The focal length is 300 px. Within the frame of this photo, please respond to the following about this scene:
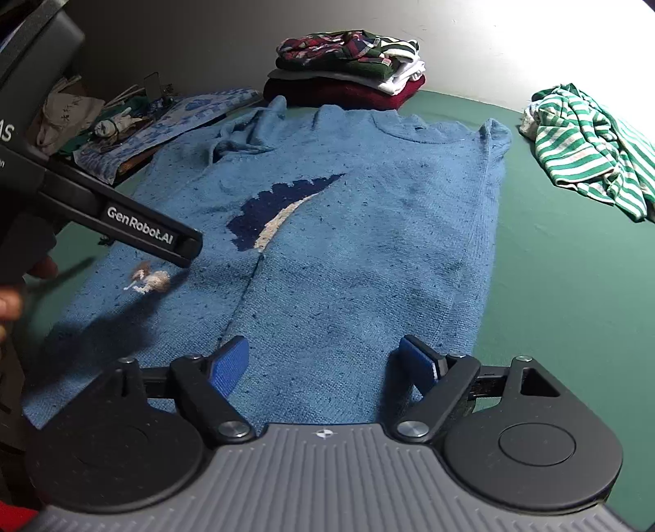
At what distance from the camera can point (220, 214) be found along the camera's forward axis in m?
0.27

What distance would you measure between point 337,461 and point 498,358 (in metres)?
0.16

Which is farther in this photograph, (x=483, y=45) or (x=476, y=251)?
(x=483, y=45)

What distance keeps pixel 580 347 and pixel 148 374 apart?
25.1 centimetres

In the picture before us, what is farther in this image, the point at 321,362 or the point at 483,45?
the point at 483,45

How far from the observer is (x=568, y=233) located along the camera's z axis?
0.773 ft

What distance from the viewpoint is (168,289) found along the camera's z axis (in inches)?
8.27

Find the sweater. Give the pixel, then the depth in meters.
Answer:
[348, 254], 0.210 meters

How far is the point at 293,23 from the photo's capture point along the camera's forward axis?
23.20 inches

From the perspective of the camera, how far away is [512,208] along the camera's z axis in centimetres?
26.7

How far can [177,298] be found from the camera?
0.668 feet

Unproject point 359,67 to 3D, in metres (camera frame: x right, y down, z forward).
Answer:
(0.052, -0.321, 0.412)

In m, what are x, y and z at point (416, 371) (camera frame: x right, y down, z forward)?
(0.038, 0.044, 0.119)

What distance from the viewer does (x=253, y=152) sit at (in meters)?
0.35

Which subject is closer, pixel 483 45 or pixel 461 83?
pixel 483 45

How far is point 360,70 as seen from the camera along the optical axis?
1.365 feet

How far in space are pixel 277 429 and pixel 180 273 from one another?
196 millimetres

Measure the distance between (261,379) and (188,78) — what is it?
3.618 ft
